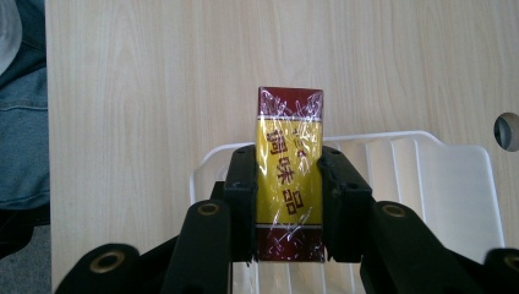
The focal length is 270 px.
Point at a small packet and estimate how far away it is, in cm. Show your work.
Position in the image: (289, 139)
Edges: (290, 88), (290, 260)
Size in the image = 260 - 88 = 172 px
Physical size: about 5.8 cm
Distance from the camera = focal length * physical size / size in the image = 270 * 5.8 / 172 = 9.1 cm
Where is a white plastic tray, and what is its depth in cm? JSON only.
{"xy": [424, 174], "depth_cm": 28.0}
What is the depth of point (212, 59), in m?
0.274
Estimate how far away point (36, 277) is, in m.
0.797
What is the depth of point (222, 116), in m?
0.271
